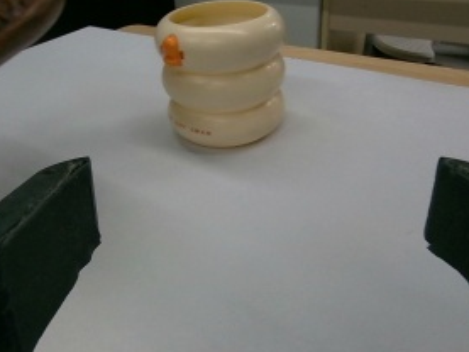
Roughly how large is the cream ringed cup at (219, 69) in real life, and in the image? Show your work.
Actual size ≈ 12.8 cm
Opposite edges: (219, 0), (219, 148)
Apparent size = 148 − 0 = 148 px
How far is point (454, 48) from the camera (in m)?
1.844
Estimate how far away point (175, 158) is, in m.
0.299
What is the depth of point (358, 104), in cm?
35.0
